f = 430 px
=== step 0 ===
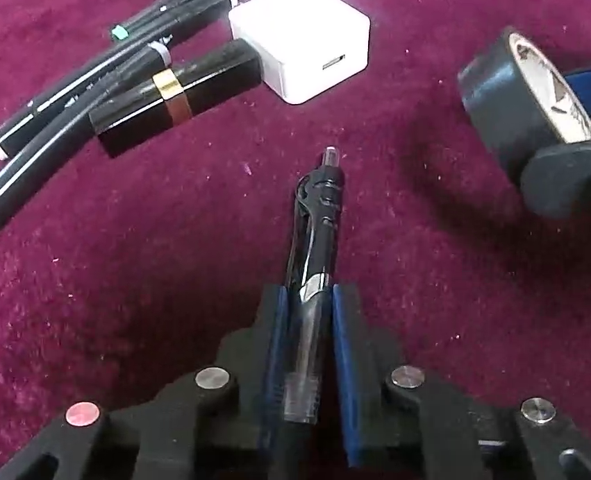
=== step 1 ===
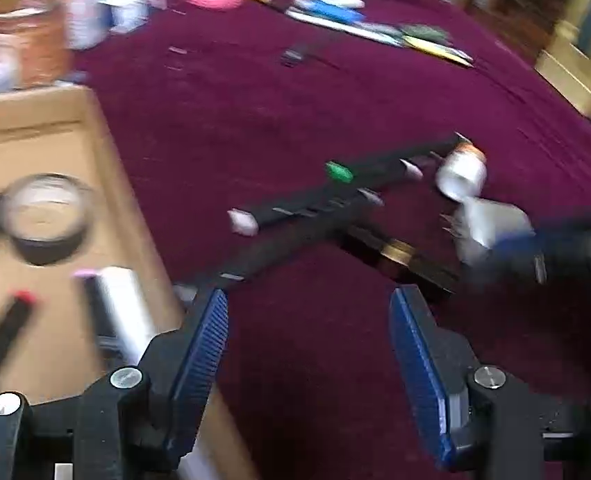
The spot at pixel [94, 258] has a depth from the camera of 22.3cm.
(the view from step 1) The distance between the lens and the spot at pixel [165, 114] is 33.1cm.
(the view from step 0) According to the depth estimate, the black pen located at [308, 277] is 12.5cm from the camera.
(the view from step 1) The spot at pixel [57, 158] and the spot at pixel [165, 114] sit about 10.1cm from each other.
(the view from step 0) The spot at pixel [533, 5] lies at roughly 19.8cm from the camera.
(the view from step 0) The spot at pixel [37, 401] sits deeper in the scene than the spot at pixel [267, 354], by 2.9cm.
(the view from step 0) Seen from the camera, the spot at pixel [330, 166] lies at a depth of 14.7cm.
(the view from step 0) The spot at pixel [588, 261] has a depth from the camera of 12.9cm.
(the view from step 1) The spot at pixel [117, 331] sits 18.8cm from the camera.
